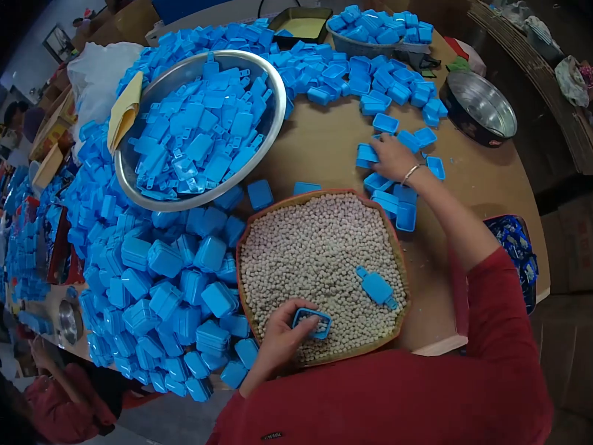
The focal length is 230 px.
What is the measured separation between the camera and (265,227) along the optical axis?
0.422 m

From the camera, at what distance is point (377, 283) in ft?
1.282

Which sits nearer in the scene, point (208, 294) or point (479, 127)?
point (208, 294)

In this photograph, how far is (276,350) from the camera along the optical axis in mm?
291

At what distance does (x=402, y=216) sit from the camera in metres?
0.413

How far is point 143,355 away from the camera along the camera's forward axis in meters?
0.348

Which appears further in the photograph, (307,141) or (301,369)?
(307,141)

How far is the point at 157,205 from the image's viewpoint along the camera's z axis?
13.35 inches

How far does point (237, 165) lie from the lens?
1.369ft

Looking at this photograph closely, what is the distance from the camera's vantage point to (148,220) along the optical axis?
0.418 meters

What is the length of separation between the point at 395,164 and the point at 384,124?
0.163m

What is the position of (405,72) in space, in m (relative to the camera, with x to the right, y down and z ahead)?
(0.298, -0.436, 0.496)

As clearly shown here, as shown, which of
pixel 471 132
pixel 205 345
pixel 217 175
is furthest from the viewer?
pixel 471 132

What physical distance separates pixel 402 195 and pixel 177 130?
0.483 m

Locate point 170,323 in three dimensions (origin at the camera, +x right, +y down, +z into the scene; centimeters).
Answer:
(-23.4, 18.0, 34.1)

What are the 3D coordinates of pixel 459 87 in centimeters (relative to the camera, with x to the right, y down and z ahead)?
(51.7, -45.5, 50.7)

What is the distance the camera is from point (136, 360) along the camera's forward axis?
36.6 cm

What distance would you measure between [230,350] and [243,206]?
11.18 inches

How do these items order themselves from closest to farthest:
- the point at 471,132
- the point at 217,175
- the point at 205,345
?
the point at 205,345, the point at 217,175, the point at 471,132

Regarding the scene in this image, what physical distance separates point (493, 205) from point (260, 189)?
1.858 feet

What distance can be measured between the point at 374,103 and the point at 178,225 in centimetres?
52.5

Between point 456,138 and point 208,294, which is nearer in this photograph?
point 208,294

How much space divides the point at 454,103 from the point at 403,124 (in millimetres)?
181
